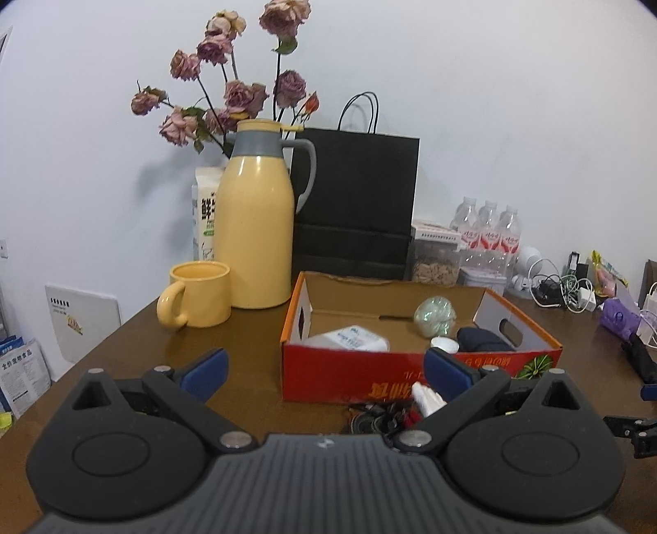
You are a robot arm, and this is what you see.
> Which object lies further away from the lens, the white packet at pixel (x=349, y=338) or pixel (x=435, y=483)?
The white packet at pixel (x=349, y=338)
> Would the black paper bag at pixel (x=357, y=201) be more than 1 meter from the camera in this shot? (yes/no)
No
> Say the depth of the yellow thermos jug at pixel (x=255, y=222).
0.465 meters
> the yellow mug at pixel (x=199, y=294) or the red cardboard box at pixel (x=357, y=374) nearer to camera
The red cardboard box
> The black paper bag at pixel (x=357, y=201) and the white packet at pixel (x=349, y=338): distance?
0.338 meters
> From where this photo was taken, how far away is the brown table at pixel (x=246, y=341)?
0.407 meters
